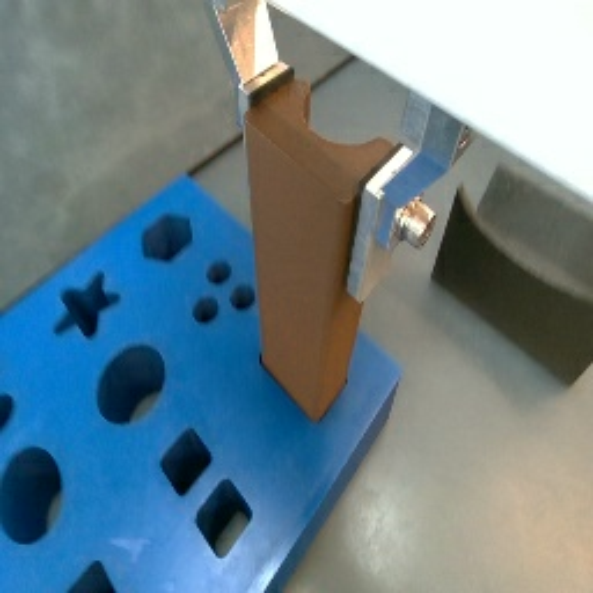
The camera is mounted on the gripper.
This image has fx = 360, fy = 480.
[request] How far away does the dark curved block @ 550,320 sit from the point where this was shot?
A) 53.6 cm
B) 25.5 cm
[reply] B)
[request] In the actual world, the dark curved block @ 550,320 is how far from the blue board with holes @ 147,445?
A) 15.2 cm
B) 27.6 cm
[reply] B)
